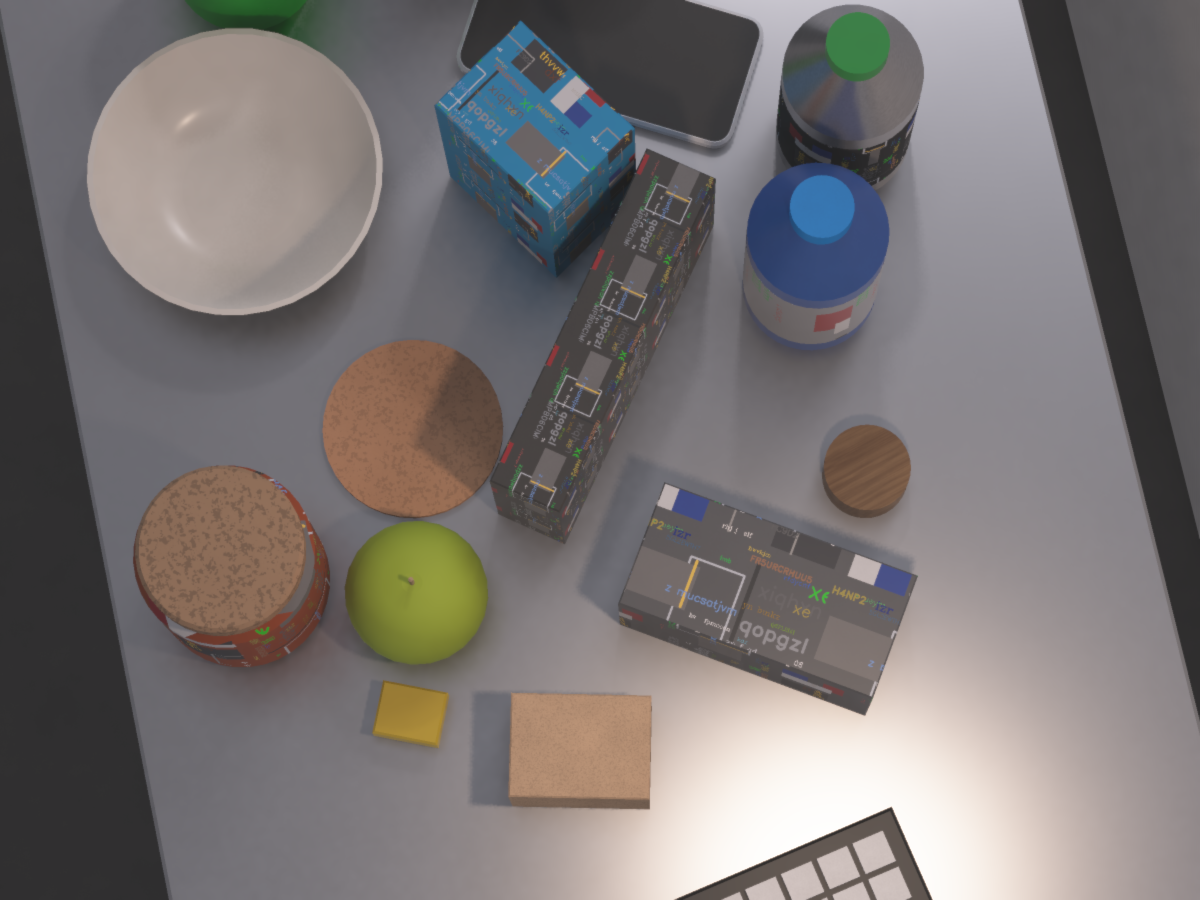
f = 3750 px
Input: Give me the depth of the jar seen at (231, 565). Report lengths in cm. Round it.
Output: Roughly 177 centimetres.
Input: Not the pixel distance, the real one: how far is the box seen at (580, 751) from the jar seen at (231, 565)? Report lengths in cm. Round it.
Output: Roughly 19 centimetres.
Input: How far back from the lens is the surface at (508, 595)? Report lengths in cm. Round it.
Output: Roughly 187 centimetres.
